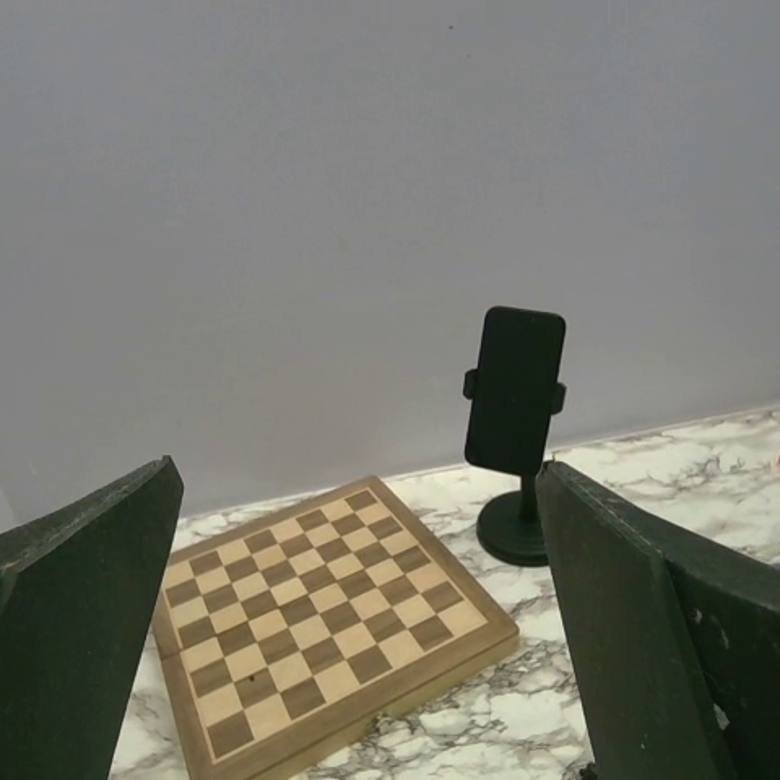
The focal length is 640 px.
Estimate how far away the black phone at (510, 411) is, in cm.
56.5
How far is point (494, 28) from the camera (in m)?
0.608
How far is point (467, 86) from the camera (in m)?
0.627
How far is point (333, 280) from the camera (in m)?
0.693
